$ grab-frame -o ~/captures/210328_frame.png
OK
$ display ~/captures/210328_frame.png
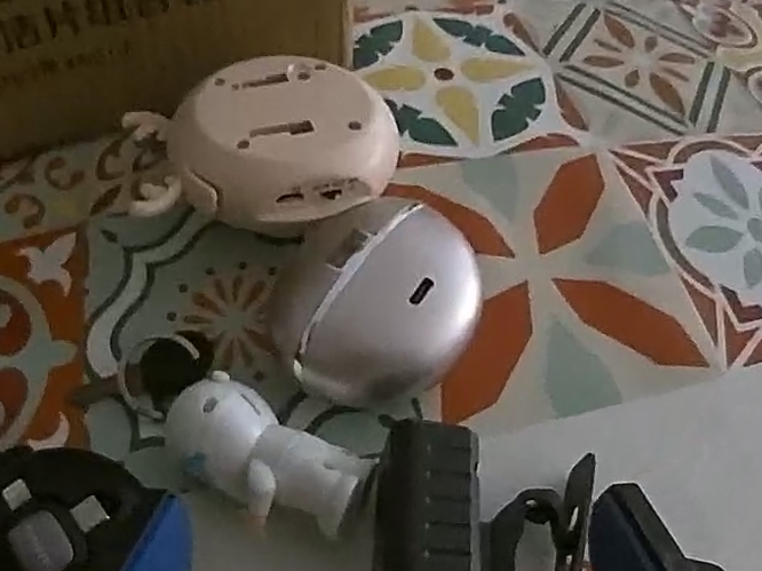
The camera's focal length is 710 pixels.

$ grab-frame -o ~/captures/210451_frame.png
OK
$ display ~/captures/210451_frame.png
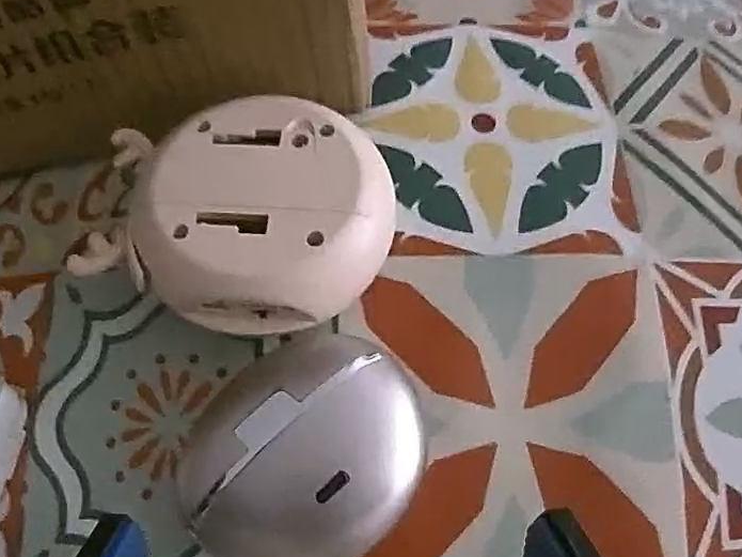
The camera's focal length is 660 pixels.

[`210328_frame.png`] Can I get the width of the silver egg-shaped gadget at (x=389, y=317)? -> Maybe 5.0 centimeters.
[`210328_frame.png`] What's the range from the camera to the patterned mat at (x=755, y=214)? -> It's 23.2 centimeters away.
